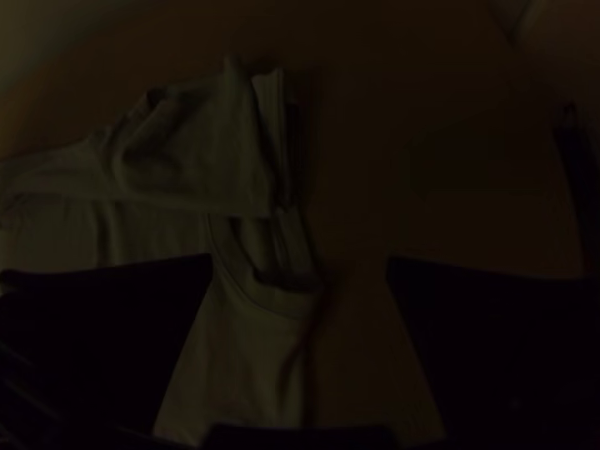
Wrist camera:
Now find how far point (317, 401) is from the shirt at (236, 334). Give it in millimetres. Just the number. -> 90
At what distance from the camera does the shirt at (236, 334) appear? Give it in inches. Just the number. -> 8.8
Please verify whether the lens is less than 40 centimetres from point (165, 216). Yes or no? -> Yes.
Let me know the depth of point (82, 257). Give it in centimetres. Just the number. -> 25.2
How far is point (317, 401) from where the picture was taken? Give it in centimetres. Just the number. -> 21.0
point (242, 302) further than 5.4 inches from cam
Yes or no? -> Yes.
